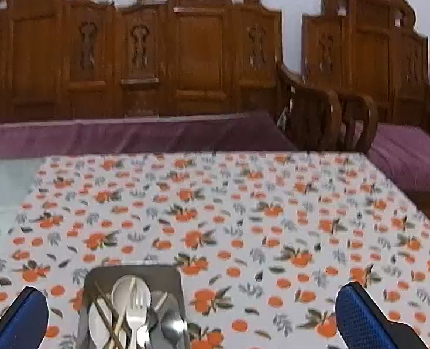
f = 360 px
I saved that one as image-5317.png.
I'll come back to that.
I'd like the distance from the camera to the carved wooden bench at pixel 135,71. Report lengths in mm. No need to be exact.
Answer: about 1411 millimeters
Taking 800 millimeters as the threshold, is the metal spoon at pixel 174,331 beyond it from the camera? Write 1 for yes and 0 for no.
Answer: 0
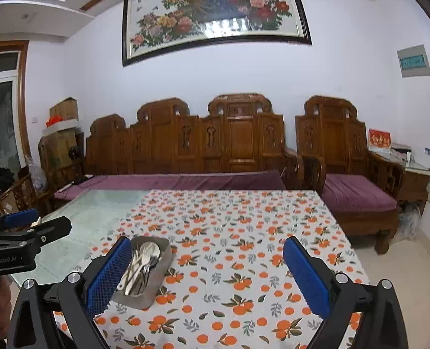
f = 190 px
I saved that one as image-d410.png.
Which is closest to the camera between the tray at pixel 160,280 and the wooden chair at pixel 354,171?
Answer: the tray
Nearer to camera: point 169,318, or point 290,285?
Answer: point 169,318
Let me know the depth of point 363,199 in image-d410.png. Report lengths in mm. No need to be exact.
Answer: about 832 millimeters
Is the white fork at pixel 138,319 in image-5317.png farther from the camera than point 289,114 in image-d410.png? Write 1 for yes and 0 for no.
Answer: 0
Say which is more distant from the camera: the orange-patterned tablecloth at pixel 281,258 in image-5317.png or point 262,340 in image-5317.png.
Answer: the orange-patterned tablecloth at pixel 281,258 in image-5317.png
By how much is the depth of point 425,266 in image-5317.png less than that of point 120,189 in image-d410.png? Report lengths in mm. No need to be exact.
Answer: 792 millimeters
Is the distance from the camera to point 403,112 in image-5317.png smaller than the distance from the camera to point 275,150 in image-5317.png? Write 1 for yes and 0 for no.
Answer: 0
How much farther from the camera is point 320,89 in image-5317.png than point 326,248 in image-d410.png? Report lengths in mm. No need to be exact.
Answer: 596 millimeters
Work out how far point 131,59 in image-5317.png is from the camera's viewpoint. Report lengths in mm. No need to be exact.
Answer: about 1398 millimeters
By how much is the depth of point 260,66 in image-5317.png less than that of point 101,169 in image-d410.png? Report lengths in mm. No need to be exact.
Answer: 317 millimeters
